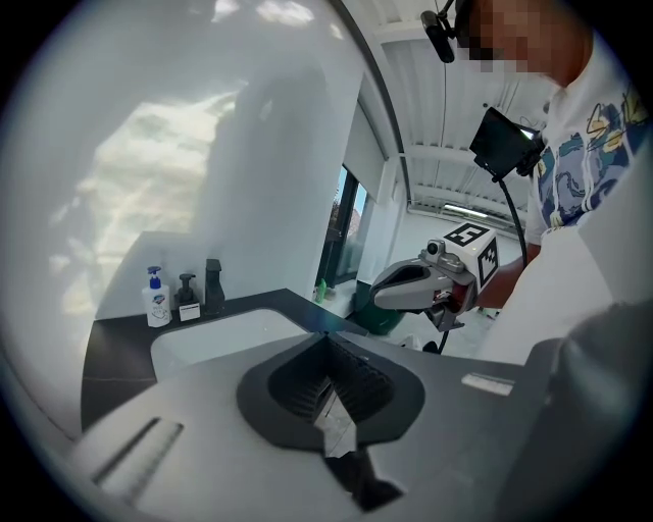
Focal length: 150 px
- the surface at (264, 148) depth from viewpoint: 0.5 meters
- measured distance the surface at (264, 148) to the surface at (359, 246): 2.0 meters
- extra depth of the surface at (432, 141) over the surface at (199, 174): 1.3 meters
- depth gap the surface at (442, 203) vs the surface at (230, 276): 2.8 meters
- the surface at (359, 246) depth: 2.3 meters
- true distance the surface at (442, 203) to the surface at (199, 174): 4.7 meters
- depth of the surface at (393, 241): 3.3 meters
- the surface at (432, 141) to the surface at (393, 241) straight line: 2.1 meters
